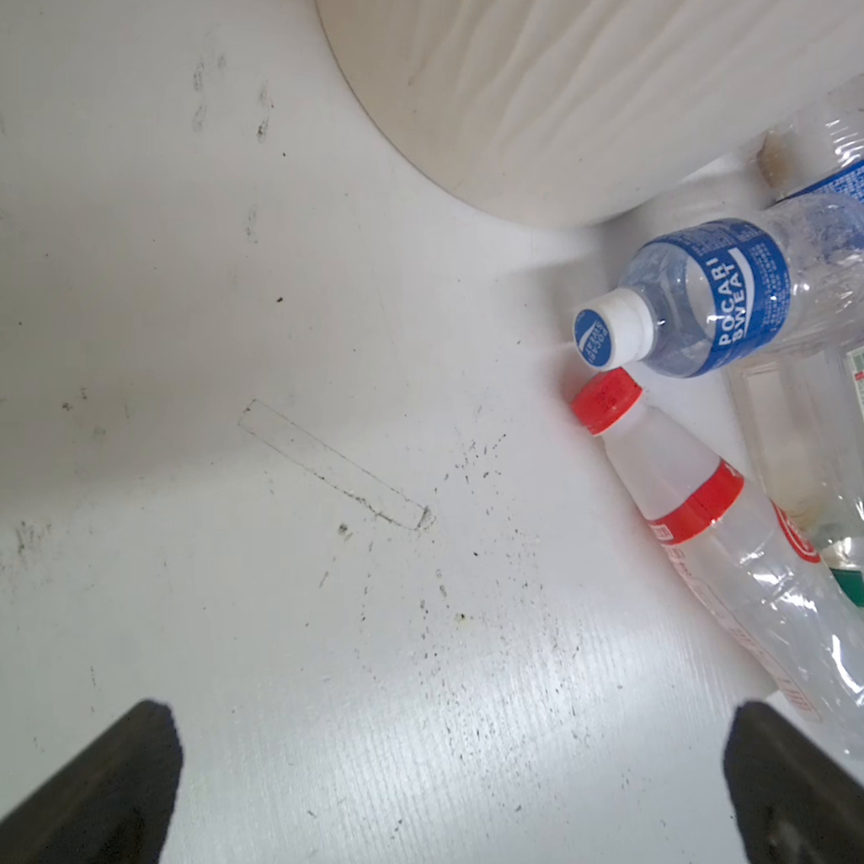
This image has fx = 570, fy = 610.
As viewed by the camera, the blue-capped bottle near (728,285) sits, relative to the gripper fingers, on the right.
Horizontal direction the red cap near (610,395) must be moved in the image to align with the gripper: left.
